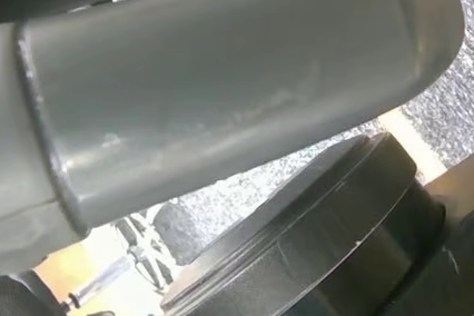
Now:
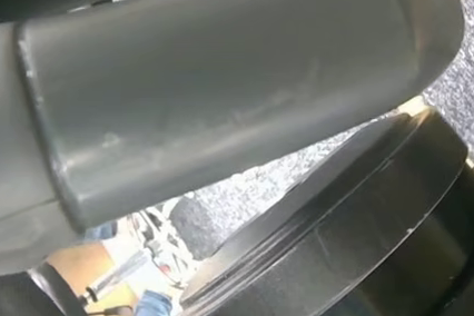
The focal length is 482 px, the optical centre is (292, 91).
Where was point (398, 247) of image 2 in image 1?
[348, 257]
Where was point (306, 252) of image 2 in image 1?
[269, 261]
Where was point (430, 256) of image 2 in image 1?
[376, 264]
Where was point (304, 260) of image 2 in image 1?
[267, 269]
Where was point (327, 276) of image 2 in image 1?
[287, 282]
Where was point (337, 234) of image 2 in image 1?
[296, 245]
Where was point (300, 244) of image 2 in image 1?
[265, 254]
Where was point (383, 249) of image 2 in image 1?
[335, 258]
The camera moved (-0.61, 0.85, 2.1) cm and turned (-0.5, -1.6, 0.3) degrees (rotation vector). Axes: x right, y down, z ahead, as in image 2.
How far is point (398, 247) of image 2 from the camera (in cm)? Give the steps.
Match in image 1: (348, 257)
Lens distortion: small
With the camera's turn undone = (348, 257) rotated by (0.5, 1.6, -0.3) degrees = (362, 253)
Disparity in x = 362 - 398 = -36 px
Pixels from centre = 362 - 292 = 70 px
Depth = (focal length · move right - pixels from centre · move ahead) / disparity = (482 · (-0.61) - 70 · 2.1) / (-36) = (-294.02 - 147) / (-36) = -441.02 / (-36) = 12.3 cm
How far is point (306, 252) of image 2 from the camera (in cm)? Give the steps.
Match in image 1: (269, 261)
Lens distortion: small
With the camera's turn undone = (269, 261) rotated by (0.5, 1.6, -0.3) degrees = (283, 256)
Disparity in x = 283 - 306 = -23 px
Pixels from centre = 283 - 292 = -9 px
Depth = (focal length · move right - pixels from centre · move ahead) / disparity = (482 · (-0.61) - (-9) · 2.1) / (-23) = (-294.02 - (-18.9)) / (-23) = -275.12 / (-23) = 12.0 cm
